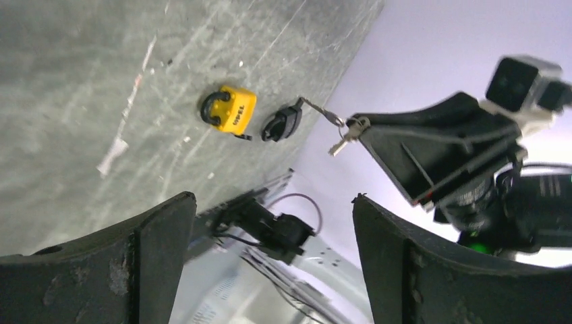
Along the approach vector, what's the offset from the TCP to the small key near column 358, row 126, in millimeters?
around 85 mm

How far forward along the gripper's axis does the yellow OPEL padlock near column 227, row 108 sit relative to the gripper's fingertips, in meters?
around 0.14 m

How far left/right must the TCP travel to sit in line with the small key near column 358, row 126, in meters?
0.06 m to the right

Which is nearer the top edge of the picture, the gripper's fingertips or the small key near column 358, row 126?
the small key near column 358, row 126

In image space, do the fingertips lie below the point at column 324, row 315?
no

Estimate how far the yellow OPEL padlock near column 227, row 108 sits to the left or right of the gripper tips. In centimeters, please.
5 cm to the left

